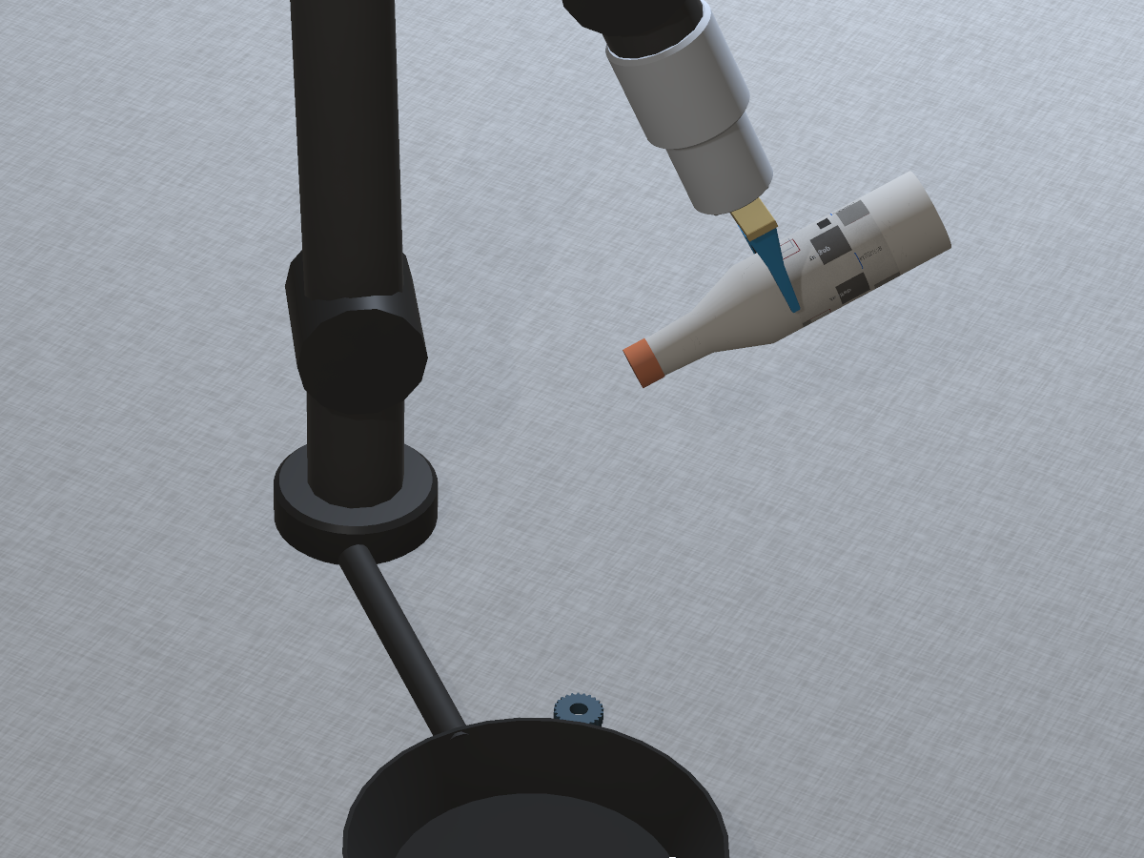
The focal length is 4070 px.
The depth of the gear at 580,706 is 2.69 meters.
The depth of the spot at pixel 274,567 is 2.80 meters.
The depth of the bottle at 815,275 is 2.76 meters.
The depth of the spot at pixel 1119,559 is 2.84 meters.
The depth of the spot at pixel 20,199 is 3.16 meters.
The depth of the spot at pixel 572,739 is 2.61 meters.
